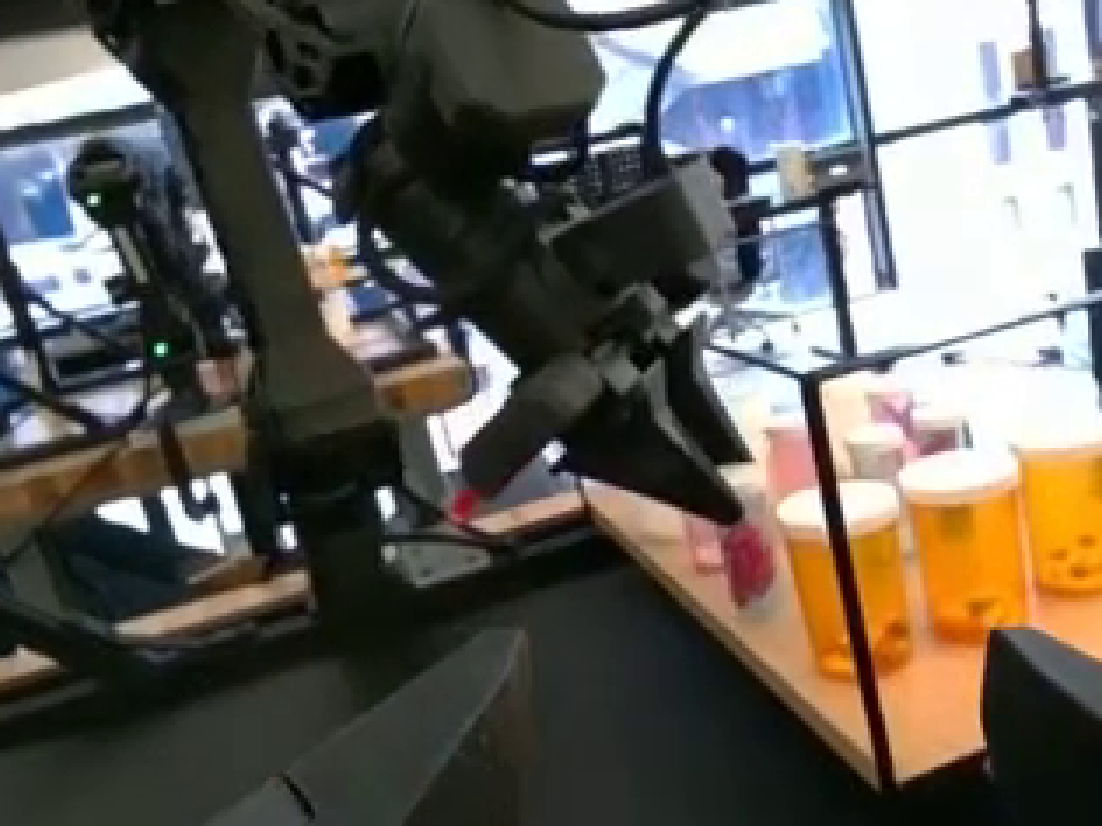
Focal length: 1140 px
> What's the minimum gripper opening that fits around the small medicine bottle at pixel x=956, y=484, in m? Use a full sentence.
The small medicine bottle at pixel x=956, y=484 is approximately 0.041 meters in width.
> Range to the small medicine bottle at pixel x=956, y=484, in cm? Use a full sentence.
The distance from the camera to the small medicine bottle at pixel x=956, y=484 is 42.7 centimeters.
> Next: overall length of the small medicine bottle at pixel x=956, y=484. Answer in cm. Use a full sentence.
In the real world, the longest dimension of the small medicine bottle at pixel x=956, y=484 is about 7.3 centimeters.
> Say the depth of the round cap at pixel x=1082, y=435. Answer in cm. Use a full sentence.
The distance from the camera to the round cap at pixel x=1082, y=435 is 44.6 centimeters.
